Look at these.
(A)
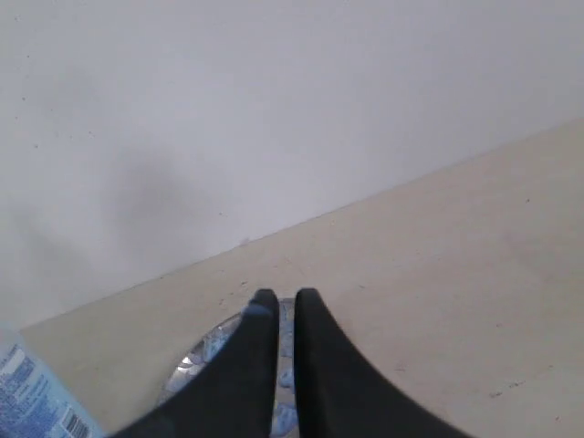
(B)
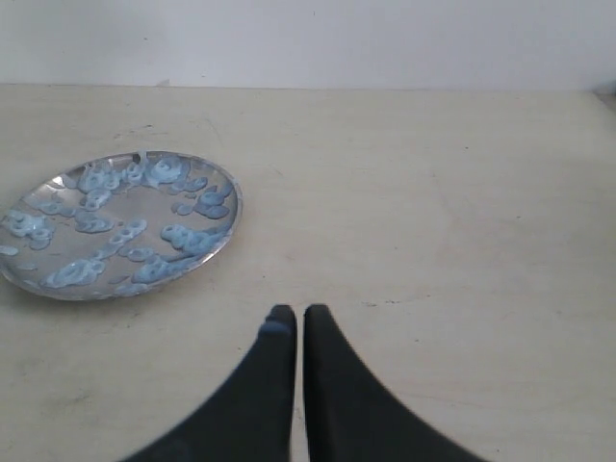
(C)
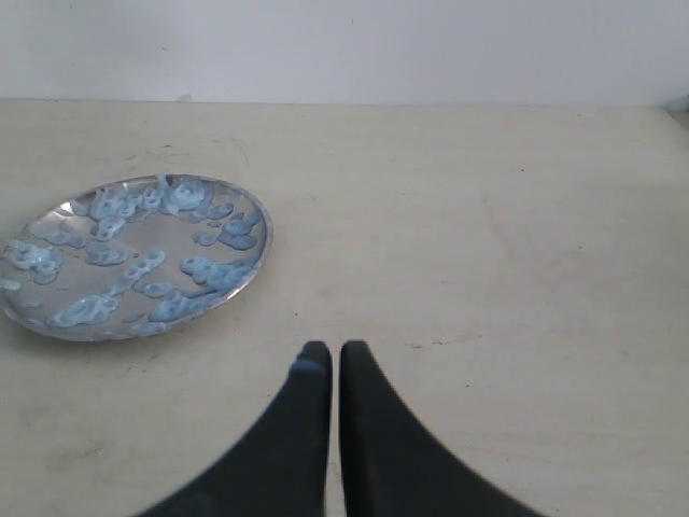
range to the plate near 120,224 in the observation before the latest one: 41.9 cm
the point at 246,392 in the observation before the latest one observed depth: 7.7 cm
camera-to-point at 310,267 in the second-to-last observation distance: 37.1 cm
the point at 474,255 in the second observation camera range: 38.0 cm
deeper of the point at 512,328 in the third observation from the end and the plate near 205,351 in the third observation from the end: the plate near 205,351 in the third observation from the end
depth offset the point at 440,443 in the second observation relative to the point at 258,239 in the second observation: -33.7 cm
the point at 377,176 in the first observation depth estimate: 67.0 cm
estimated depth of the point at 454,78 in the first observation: 59.1 cm
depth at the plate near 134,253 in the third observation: 42.2 cm
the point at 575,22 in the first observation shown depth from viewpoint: 55.1 cm
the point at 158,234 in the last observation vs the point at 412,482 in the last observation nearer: the point at 412,482 in the last observation
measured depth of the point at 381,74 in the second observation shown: 63.4 cm
